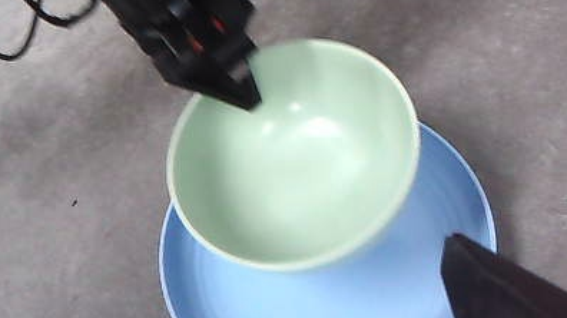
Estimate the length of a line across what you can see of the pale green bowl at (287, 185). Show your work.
Actual size ≈ 13.7 cm
Edge pixels: (192, 233), (401, 84)
Size in the image = √((401 − 192)² + (233 − 84)²) = 257 px
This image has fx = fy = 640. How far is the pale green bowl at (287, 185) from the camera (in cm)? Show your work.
Distance from the camera = focal length × actual size ÷ size in the image = 640 × 13.7 ÷ 257 = 34.1 cm
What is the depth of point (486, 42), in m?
0.467
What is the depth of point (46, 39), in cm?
61.0
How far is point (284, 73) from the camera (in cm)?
37.3
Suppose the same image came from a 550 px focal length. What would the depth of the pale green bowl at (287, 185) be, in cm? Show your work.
Distance from the camera = focal length × actual size ÷ size in the image = 550 × 13.7 ÷ 257 = 29.3 cm
